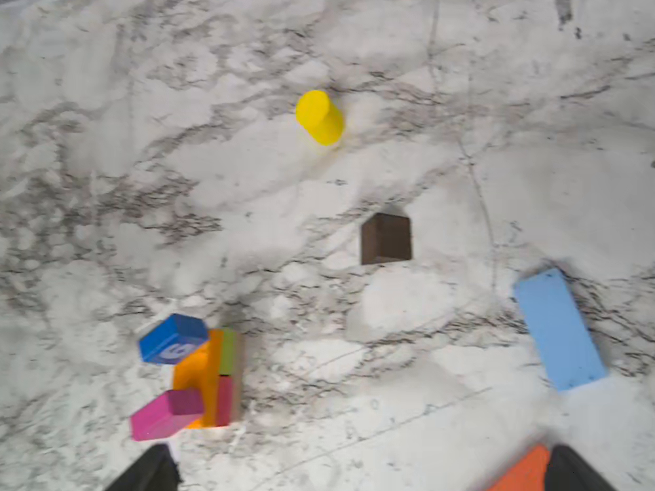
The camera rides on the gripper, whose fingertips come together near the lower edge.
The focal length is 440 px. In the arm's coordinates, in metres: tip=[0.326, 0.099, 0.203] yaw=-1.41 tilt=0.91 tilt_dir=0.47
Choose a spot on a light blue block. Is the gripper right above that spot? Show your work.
Light blue block: pixel (552, 316)
Where the gripper would land: (472, 433)
Offset right in the picture ≈ 0.053 m
Offset up in the picture ≈ 0.057 m
Picture right, in the arm's axes = (cos(yaw), sin(yaw)) = (cos(-1.41), sin(-1.41)) = (0.160, -0.987)
Picture up, in the arm's axes = (-sin(yaw), cos(yaw)) = (0.987, 0.160)
Move = offset right × picture right + offset up × picture up = 0.053 × (0.160, -0.987) + 0.057 × (0.987, 0.160) = (0.065, -0.043) m
Goal = tip + move = (0.326, 0.099) + (0.065, -0.043) = (0.391, 0.056) m
Length of the move = √(0.065² + (-0.043)²) = 0.078 m
Lined up (within 0.02 m)? 0.078 ≥ 0.02, so no
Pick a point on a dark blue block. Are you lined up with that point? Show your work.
Dark blue block: pixel (181, 332)
Where the gripper would land: (472, 433)
Offset right in the picture ≈ -0.162 m
Offset up in the picture ≈ 0.054 m
Picture right, in the arm's axes = (cos(yaw), sin(yaw)) = (cos(-1.41), sin(-1.41)) = (0.160, -0.987)
Picture up, in the arm's axes = (-sin(yaw), cos(yaw)) = (0.987, 0.160)
Move = offset right × picture right + offset up × picture up = -0.162 × (0.160, -0.987) + 0.054 × (0.987, 0.160) = (0.027, 0.169) m
Goal = tip + move = (0.326, 0.099) + (0.027, 0.169) = (0.353, 0.268) m
Length of the move = √(0.027² + 0.169²) = 0.171 m
Lined up (within 0.02 m)? 0.171 ≥ 0.02, so no
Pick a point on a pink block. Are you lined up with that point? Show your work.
Pink block: pixel (177, 409)
Where the gripper would land: (472, 433)
Offset right in the picture ≈ -0.160 m
Offset up in the picture ≈ 0.013 m
Picture right, in the arm's axes = (cos(yaw), sin(yaw)) = (cos(-1.41), sin(-1.41)) = (0.160, -0.987)
Picture up, in the arm's axes = (-sin(yaw), cos(yaw)) = (0.987, 0.160)
Move = offset right × picture right + offset up × picture up = -0.160 × (0.160, -0.987) + 0.013 × (0.987, 0.160) = (-0.013, 0.160) m
Goal = tip + move = (0.326, 0.099) + (-0.013, 0.160) = (0.313, 0.259) m
Length of the move = √((-0.013)² + 0.160²) = 0.161 m
Lined up (within 0.02 m)? 0.161 ≥ 0.02, so no
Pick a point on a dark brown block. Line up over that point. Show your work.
Dark brown block: pixel (386, 232)
Where the gripper would land: (472, 433)
Offset right in the picture ≈ -0.044 m
Offset up in the picture ≈ 0.119 m
Picture right, in the arm's axes = (cos(yaw), sin(yaw)) = (cos(-1.41), sin(-1.41)) = (0.160, -0.987)
Picture up, in the arm's axes = (-sin(yaw), cos(yaw)) = (0.987, 0.160)
Move = offset right × picture right + offset up × picture up = -0.044 × (0.160, -0.987) + 0.119 × (0.987, 0.160) = (0.110, 0.062) m
Goal = tip + move = (0.326, 0.099) + (0.110, 0.062) = (0.436, 0.161) m
Length of the move = √(0.110² + 0.062²) = 0.126 m
Lined up to begin with (within 0.02 m)? 0.126 ≥ 0.02, so no
